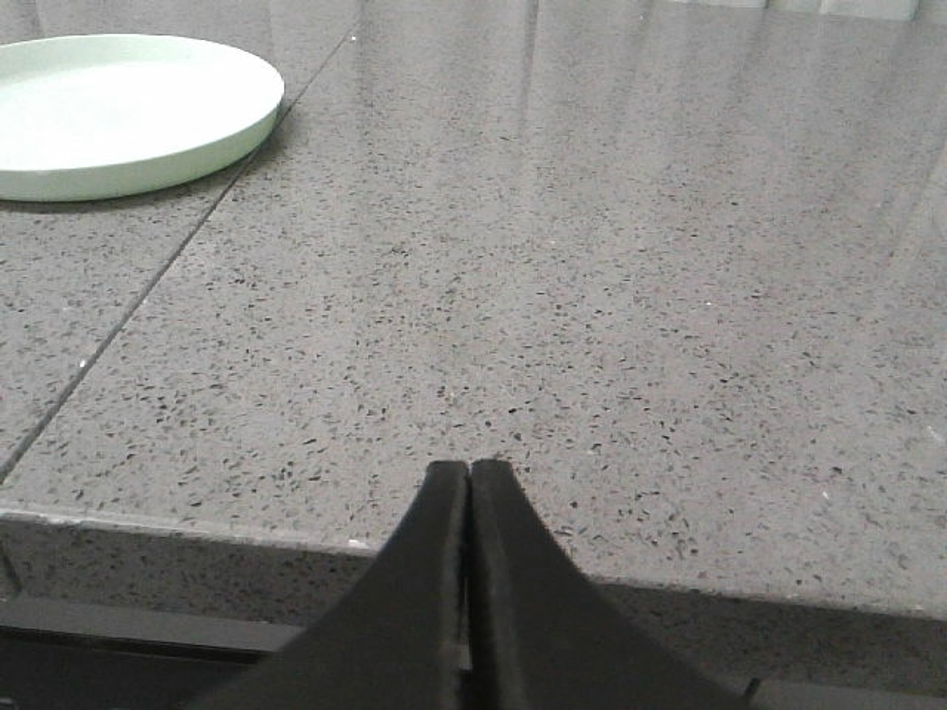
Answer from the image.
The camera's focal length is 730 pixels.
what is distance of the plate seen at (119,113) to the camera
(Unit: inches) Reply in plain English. 15.5 inches, roughly.
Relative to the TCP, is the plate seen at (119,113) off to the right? No
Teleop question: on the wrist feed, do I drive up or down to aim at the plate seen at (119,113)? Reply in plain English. Move the hand up.
